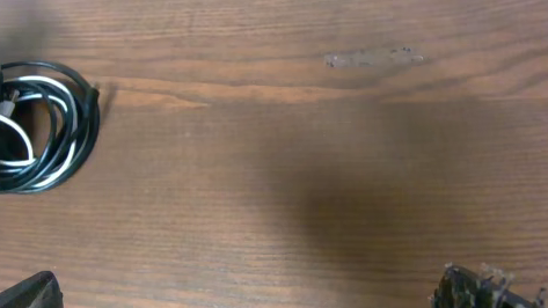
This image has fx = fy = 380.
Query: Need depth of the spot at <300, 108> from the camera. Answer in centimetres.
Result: The range from the camera to the spot at <300, 108> is 31.7 centimetres.
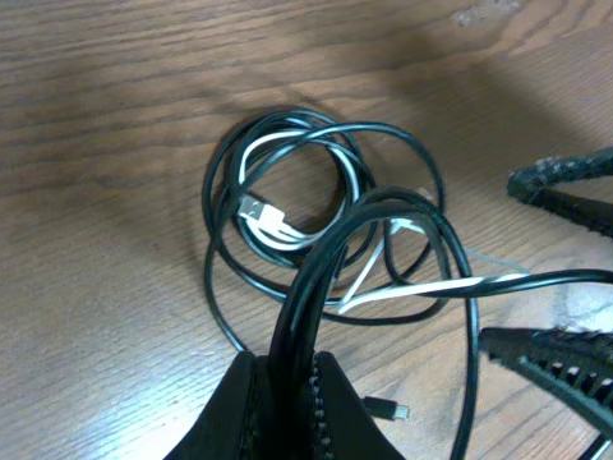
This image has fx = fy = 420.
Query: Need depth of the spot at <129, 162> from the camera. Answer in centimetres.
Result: The range from the camera to the spot at <129, 162> is 23.6 centimetres.
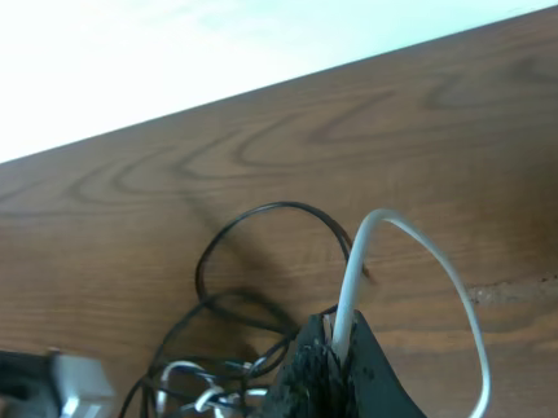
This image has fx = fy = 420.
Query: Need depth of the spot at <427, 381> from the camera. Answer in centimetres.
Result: The range from the camera to the spot at <427, 381> is 31.9 centimetres.
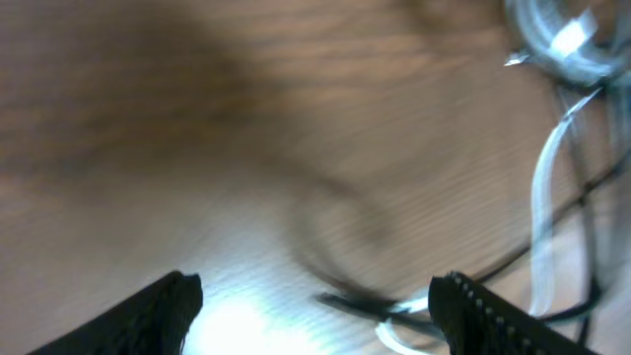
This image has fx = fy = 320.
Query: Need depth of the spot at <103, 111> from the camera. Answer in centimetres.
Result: The range from the camera to the spot at <103, 111> is 16.4 centimetres.
